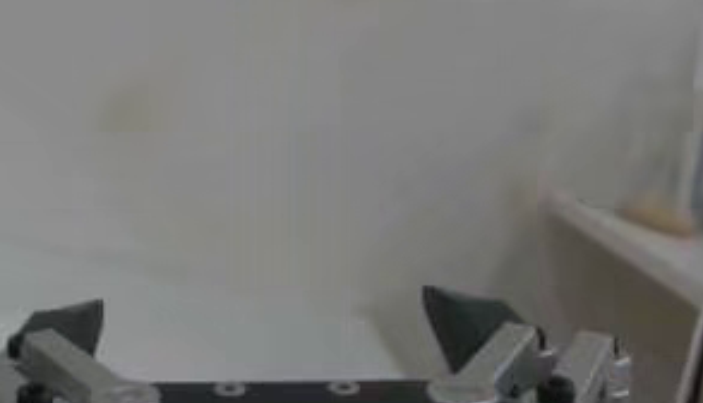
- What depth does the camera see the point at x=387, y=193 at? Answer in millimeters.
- 778 mm
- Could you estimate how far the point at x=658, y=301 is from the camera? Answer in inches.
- 34.1 in
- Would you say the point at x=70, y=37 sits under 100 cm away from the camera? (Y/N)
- Y
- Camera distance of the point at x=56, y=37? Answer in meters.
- 0.658 m
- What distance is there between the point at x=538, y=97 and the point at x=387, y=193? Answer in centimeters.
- 17.3 cm
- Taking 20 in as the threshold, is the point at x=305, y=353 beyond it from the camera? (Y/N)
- Y
